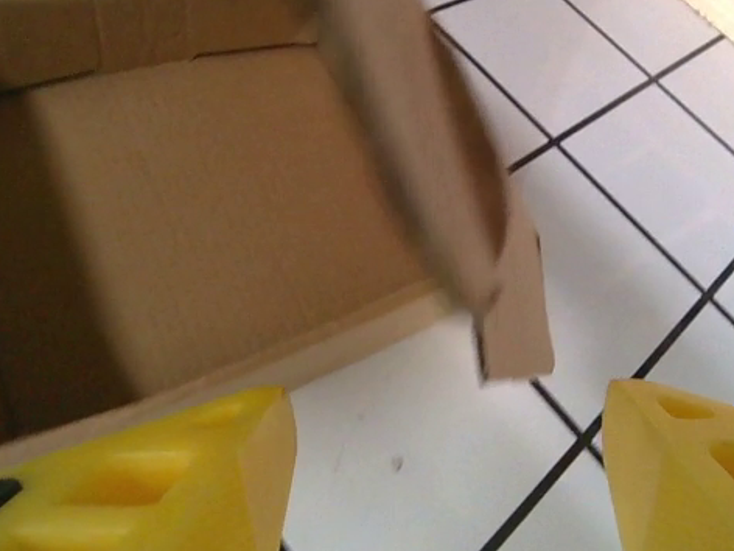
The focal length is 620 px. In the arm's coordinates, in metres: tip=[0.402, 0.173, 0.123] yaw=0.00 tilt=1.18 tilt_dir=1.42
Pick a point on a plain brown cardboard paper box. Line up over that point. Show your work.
Plain brown cardboard paper box: at (170, 228)
Where the gripper would land: (313, 543)
Gap right in the image ≈ -0.062 m
Gap up in the image ≈ 0.093 m
Image right, in the arm's axes = (cos(yaw), sin(yaw)) = (cos(0.00), sin(0.00)) = (1.000, 0.000)
Image up, in the arm's axes = (-sin(yaw), cos(yaw)) = (0.000, 1.000)
Move = gap right × image right + gap up × image up = -0.062 × (1.000, 0.000) + 0.093 × (0.000, 1.000) = (-0.062, 0.093) m
Goal = tip + move = (0.402, 0.173) + (-0.062, 0.093) = (0.340, 0.266) m
Length of the move = √((-0.062)² + 0.093²) = 0.112 m
Lined up to begin with (within 0.02 m)? 0.112 ≥ 0.02, so no
